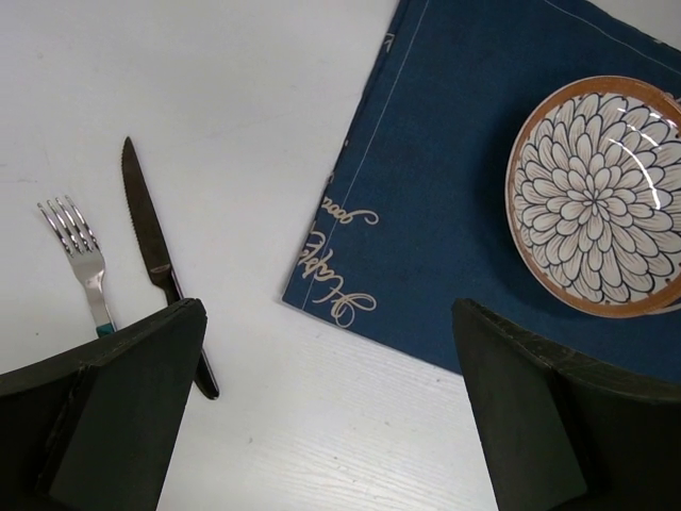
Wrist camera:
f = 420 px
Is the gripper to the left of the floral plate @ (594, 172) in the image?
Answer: yep
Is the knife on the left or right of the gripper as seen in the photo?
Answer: left
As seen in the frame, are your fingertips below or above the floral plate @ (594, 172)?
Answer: below
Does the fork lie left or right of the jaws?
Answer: left
